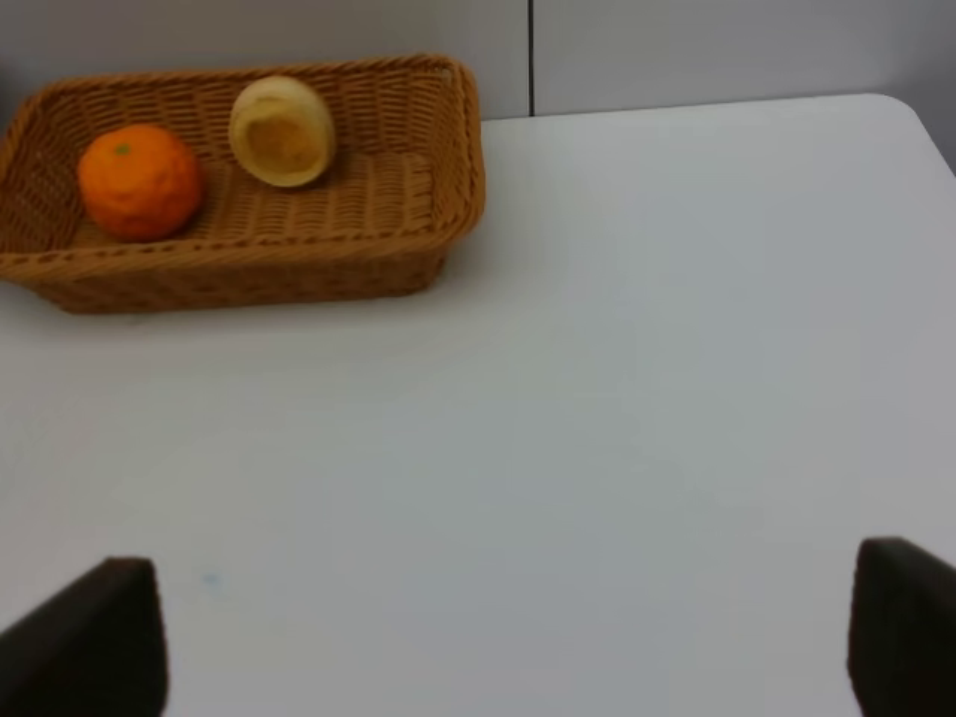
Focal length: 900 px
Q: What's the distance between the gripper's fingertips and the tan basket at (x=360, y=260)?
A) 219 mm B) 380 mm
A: B
